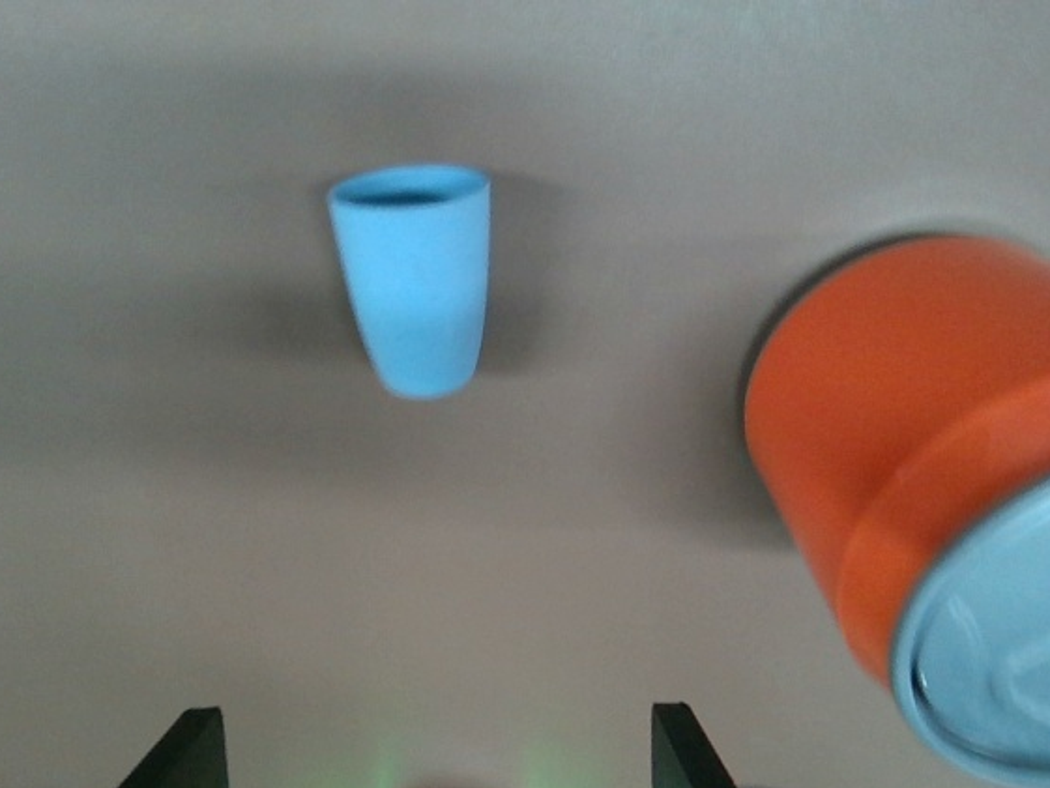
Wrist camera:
Prompt: Do you know how wide the light-blue cup is (centimetres)? Tell me briefly.
Response: Best guess: 6.9 cm.

Prompt: depth check: the orange can vs the light-blue cup, which is farther
Answer in a sentence.
Response: The light-blue cup lies farther out.

Prompt: What is the real-world size of the light-blue cup at its longest (centimetres)? Answer in a sentence.
Response: That's around 11.9 cm.

